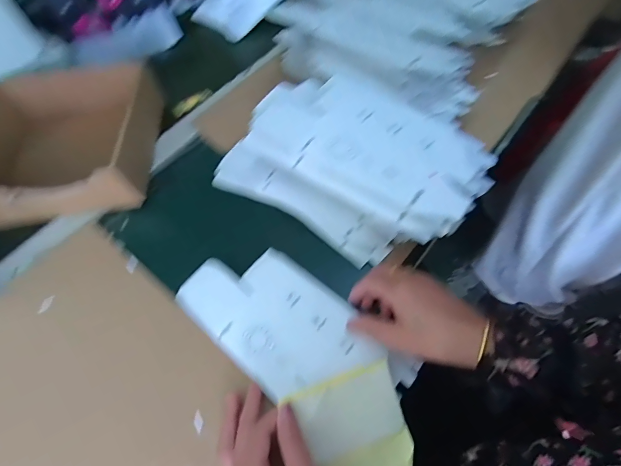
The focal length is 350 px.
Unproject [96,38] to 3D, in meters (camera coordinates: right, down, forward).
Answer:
(-0.404, -0.369, 0.722)

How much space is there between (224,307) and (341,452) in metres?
0.204

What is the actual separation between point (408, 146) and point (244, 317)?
0.919 feet

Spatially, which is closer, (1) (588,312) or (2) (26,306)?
(2) (26,306)

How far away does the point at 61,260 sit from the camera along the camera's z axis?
507 millimetres

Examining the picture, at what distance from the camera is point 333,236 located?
47.5cm

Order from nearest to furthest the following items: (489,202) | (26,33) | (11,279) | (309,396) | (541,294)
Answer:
(309,396) → (11,279) → (26,33) → (541,294) → (489,202)

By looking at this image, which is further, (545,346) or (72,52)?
(72,52)

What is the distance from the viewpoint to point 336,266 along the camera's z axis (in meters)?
0.576

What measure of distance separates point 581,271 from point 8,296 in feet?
3.471

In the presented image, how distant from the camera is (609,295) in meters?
1.021

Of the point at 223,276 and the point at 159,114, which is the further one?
the point at 159,114

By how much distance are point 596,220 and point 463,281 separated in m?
0.531

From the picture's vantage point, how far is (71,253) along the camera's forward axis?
1.680 feet

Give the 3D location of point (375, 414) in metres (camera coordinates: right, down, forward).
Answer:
(0.067, 0.184, 0.349)

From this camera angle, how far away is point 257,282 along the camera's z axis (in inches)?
17.60

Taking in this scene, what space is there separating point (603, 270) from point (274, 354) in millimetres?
780

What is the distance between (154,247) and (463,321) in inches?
16.76

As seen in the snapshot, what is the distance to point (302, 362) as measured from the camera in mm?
390

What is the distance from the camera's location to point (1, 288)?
19.35 inches

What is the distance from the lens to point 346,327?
400 millimetres

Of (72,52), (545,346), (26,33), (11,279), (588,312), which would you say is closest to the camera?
(545,346)

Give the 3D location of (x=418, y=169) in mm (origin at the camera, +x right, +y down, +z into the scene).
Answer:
(125, -72, 400)
